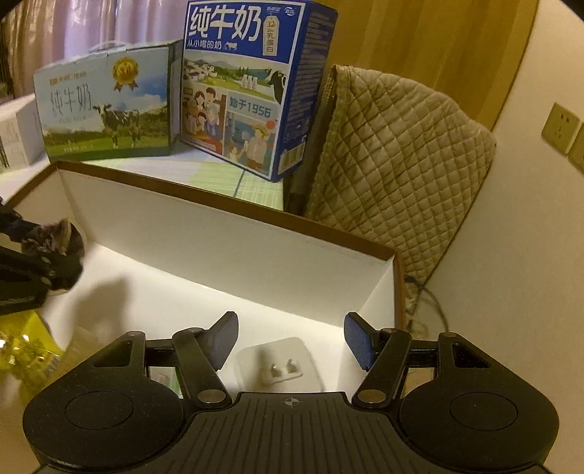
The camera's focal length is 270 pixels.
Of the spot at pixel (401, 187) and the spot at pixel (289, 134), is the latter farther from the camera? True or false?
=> false
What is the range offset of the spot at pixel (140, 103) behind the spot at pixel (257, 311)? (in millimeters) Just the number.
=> 81
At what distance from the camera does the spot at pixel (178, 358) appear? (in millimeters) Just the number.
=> 72
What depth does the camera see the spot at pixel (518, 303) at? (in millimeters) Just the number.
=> 409
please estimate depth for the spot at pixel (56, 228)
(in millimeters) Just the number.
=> 163
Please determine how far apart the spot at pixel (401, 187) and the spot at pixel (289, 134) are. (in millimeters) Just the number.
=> 289
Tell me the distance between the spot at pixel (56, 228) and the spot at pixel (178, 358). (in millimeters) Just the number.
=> 192
